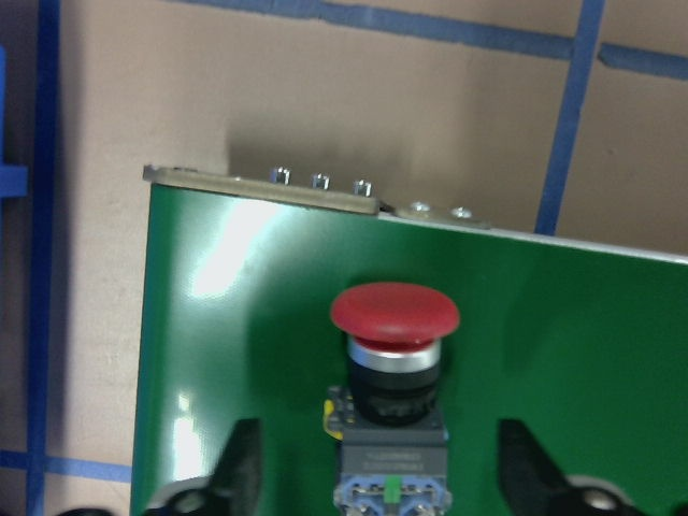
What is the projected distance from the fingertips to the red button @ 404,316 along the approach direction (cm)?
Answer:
0.6 cm
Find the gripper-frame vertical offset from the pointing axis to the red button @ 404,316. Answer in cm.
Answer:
3.9 cm up
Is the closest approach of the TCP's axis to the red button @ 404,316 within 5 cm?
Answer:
Yes
